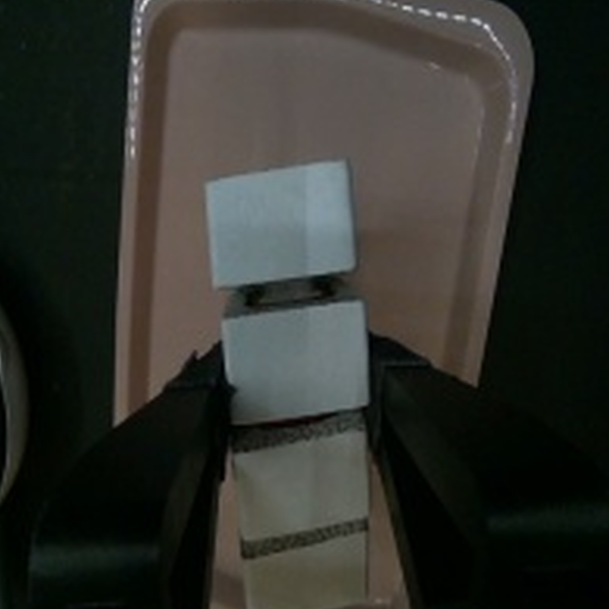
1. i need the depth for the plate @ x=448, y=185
Approximately 7.9 in
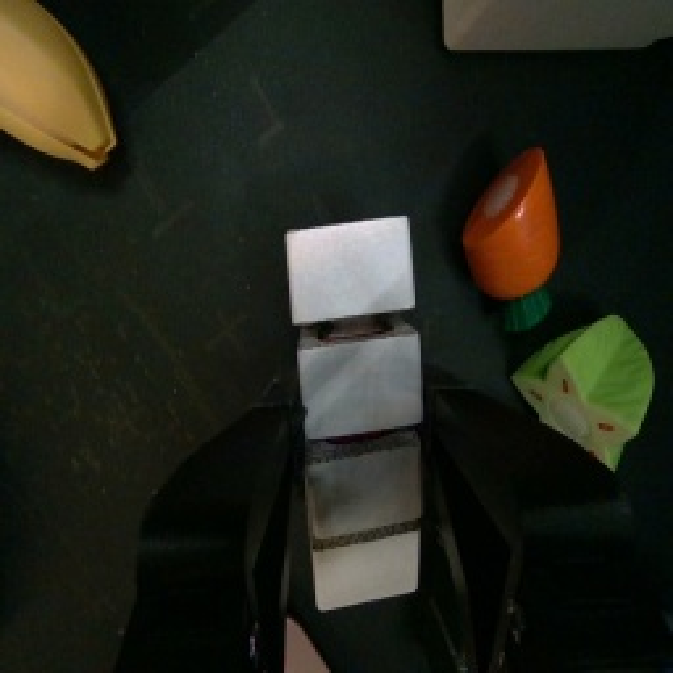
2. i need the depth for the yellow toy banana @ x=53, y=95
Approximately 4.4 in
